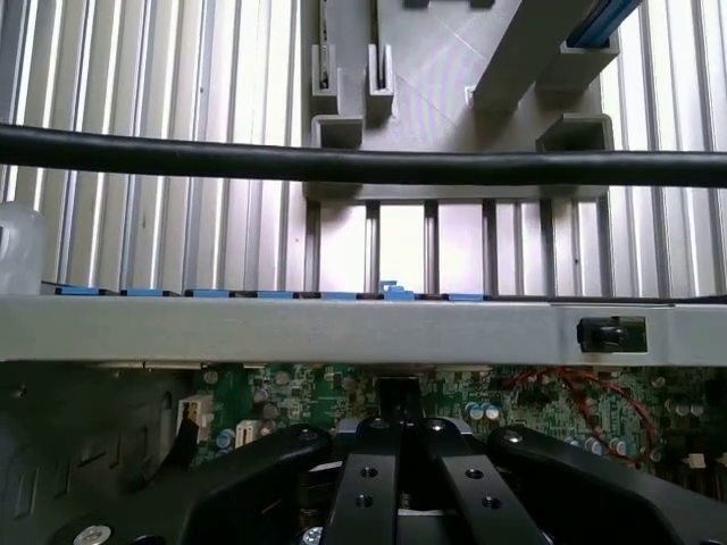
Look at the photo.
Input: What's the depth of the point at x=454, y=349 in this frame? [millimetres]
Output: About 118 millimetres.
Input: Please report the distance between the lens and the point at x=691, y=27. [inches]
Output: About 12.9 inches from the camera.
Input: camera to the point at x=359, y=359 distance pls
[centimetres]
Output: Approximately 11.7 centimetres.
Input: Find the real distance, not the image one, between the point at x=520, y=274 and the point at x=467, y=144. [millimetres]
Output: About 94 millimetres.
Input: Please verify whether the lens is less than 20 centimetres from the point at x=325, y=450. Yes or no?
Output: yes
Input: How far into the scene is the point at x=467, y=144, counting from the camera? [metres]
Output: 0.301 metres, roughly.
